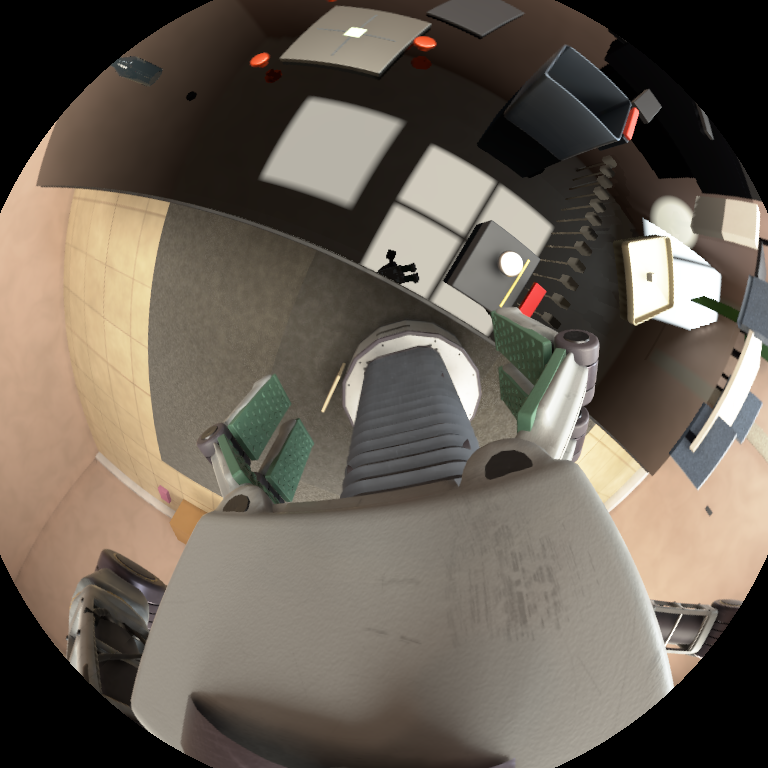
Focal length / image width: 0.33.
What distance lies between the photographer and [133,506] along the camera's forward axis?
6.492 feet

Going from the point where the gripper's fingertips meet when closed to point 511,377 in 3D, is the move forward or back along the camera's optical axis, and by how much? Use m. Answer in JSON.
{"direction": "back", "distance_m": 0.019}

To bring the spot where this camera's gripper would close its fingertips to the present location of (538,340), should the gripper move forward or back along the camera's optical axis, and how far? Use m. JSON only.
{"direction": "back", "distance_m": 0.058}

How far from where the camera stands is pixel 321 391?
130.6 centimetres

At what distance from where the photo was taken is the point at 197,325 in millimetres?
1133

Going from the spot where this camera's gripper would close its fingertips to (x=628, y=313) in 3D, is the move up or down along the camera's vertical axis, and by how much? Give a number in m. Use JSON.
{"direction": "up", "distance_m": 0.153}

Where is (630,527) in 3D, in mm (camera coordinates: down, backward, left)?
(1640, -1554, -2818)

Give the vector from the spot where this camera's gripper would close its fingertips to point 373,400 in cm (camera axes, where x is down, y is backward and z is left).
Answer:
(4.4, -56.5, 3.2)

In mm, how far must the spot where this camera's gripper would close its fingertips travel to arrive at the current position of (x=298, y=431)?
57

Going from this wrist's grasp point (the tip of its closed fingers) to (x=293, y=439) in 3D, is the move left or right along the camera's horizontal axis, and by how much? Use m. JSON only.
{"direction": "left", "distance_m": 0.052}

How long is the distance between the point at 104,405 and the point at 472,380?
11.270ft

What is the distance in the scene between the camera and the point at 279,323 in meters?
1.136

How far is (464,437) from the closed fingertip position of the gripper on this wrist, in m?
0.396

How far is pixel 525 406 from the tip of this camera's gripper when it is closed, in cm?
8.5

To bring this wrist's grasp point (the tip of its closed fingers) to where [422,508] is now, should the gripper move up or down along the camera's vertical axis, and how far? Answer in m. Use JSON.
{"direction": "down", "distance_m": 0.017}

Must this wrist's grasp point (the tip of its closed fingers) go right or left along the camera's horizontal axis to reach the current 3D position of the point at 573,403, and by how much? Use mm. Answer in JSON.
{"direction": "right", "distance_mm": 42}

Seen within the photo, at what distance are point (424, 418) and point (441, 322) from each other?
0.691 m

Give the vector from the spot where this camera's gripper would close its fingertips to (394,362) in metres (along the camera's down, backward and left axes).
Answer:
(-0.076, -0.751, -0.033)

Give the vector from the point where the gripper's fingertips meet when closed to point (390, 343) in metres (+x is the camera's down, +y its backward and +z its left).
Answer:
(-0.150, -0.794, -0.020)

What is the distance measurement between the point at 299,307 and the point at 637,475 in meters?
3.663
